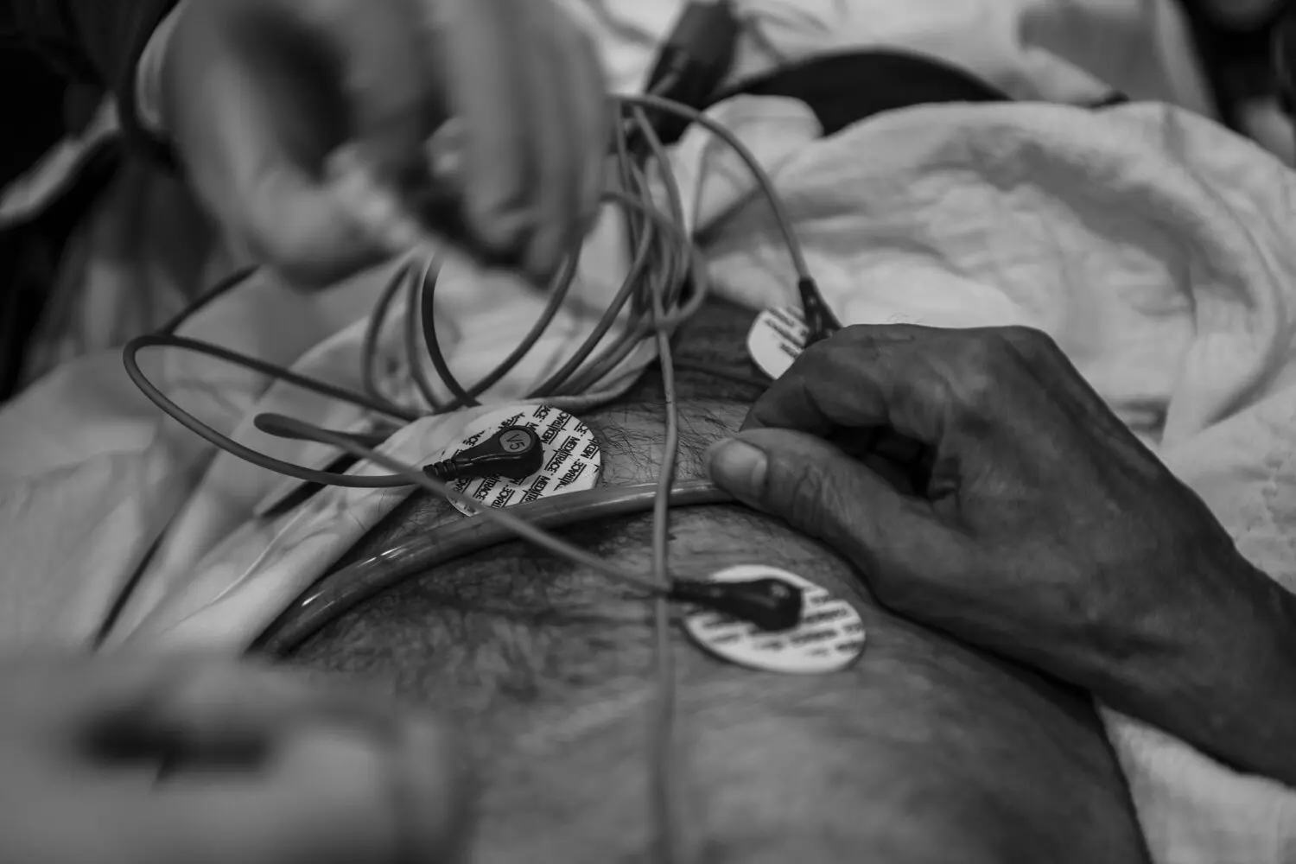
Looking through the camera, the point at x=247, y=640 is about 32.2 cm away.
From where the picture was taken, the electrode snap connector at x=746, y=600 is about 28.2 cm away.
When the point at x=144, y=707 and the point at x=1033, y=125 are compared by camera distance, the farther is the point at x=1033, y=125.
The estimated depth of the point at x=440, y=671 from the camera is 30.1 cm.
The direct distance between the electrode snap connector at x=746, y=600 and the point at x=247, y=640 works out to 15.2 cm.
